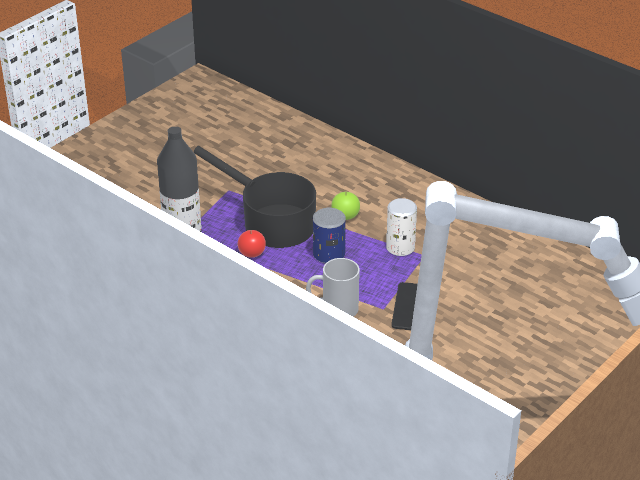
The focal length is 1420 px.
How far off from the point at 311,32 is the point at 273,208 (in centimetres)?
47.9

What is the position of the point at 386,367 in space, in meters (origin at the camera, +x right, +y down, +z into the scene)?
(0.102, 0.196, 2.192)

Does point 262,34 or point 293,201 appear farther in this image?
point 262,34

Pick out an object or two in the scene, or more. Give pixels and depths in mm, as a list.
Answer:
- pot [273, 203]: 3401 mm
- can [401, 227]: 3200 mm

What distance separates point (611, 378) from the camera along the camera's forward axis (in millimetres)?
2317

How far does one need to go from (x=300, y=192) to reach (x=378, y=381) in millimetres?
1197

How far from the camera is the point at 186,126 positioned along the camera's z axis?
12.055 feet

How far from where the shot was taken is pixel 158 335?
8.564 ft

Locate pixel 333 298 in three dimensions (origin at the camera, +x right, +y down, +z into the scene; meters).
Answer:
(0.029, 0.126, 3.053)

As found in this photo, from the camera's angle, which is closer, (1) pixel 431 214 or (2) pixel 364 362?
(2) pixel 364 362

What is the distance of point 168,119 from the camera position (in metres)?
3.700

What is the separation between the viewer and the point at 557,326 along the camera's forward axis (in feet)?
10.069

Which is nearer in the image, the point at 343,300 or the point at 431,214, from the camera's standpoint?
the point at 431,214

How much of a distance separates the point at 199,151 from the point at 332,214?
1.284 ft

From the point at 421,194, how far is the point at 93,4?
2.930 metres

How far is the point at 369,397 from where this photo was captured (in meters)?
2.261

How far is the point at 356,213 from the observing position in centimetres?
334.2

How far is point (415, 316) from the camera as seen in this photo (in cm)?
273.2
